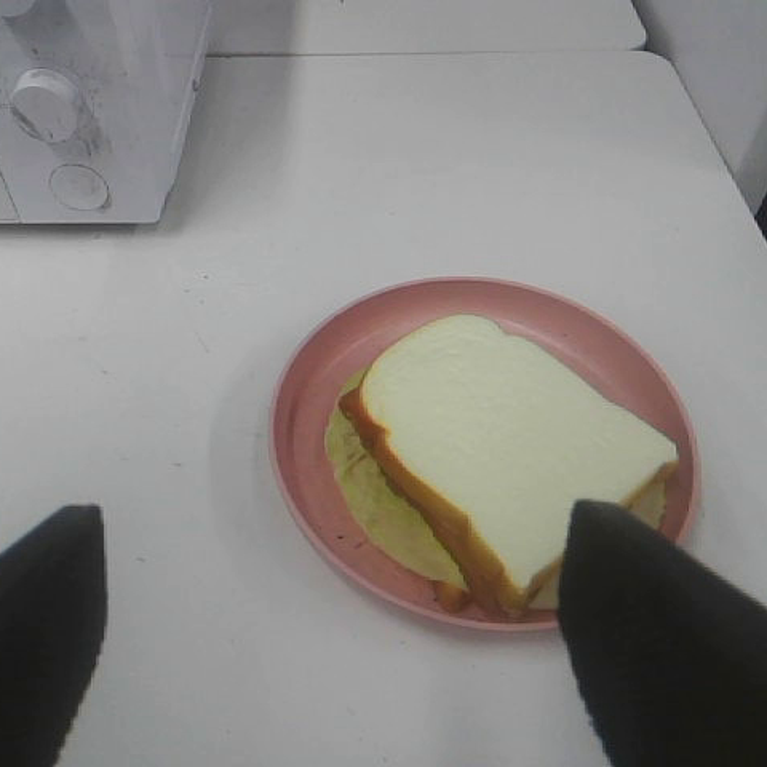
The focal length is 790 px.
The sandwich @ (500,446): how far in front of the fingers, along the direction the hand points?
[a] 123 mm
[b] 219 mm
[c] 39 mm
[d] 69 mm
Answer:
b
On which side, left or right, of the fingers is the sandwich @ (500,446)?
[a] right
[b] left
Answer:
a
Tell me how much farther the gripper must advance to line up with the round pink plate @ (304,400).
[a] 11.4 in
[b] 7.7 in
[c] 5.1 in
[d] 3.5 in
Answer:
a
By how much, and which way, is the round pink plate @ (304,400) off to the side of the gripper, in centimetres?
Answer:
1.0 cm left
